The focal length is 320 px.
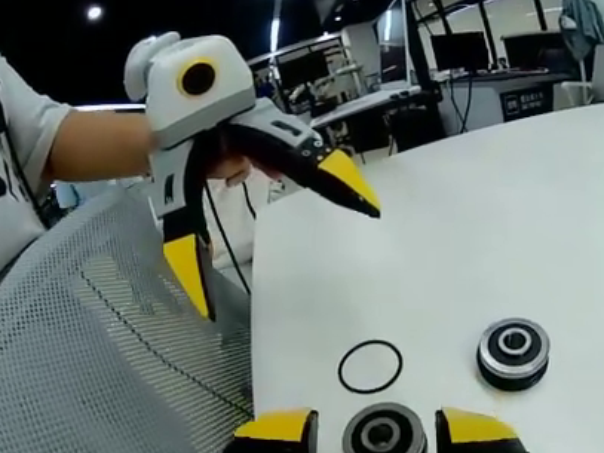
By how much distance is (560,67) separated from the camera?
150.5 cm

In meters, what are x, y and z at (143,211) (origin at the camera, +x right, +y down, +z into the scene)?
(-0.163, -0.019, 0.291)

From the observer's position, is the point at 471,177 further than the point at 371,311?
Yes

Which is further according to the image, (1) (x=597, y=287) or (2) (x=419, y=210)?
(2) (x=419, y=210)

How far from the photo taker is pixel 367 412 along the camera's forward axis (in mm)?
139

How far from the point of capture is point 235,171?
0.873 feet

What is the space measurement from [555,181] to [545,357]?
289mm

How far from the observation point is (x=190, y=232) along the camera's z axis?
0.553 feet

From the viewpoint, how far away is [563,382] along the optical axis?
0.110 metres

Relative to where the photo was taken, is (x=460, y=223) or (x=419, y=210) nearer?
(x=460, y=223)

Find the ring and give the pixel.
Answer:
(368,367)

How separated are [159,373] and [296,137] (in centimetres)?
18.9

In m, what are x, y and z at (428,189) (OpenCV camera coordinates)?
(0.170, -0.054, 0.402)

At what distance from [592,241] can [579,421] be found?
17.7cm

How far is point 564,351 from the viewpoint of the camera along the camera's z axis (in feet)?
0.409

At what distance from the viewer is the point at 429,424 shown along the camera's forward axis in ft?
0.435

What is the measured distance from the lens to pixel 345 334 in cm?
22.4

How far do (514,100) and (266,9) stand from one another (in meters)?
3.490
